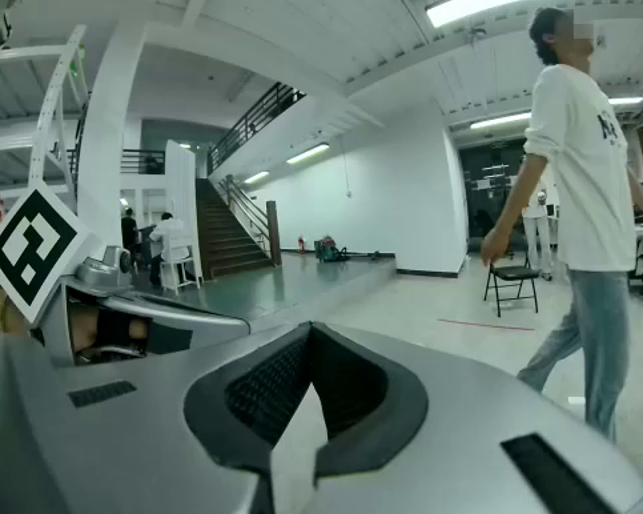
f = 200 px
Prompt: Do you think the spot at pixel (157, 169) or the spot at pixel (342, 81) is closer to the camera?
Response: the spot at pixel (342, 81)

Prompt: Which is the far one, the spot at pixel (312, 140) or the spot at pixel (233, 221)?
Response: the spot at pixel (233, 221)

Prompt: From this vantage point, how far off is the spot at pixel (296, 121) in cm? A rough figure will do. Write numbers in words.
Response: two hundred eighty-four centimetres

Prompt: does the spot at pixel (153, 120) exceed 200 centimetres in distance from the camera
Response: yep

Prompt: does the camera sit more than 200 centimetres from the spot at pixel (412, 229)
Response: yep

Prompt: Q: distance between the spot at pixel (157, 169) and the spot at pixel (153, 120) in cm? A rough figure will do. Write numbers in words.
Response: one hundred eighty-nine centimetres

Prompt: How far is the spot at pixel (412, 229) away from the spot at pixel (233, 221) in cm? A rough figure will do. Write numbers in words.
Response: three hundred ninety-two centimetres

Prompt: How far are the spot at pixel (342, 81) and the spot at pixel (312, 140) from each other in cm? A rough figure will do. Write numbers in words.
Response: one hundred ninety-one centimetres

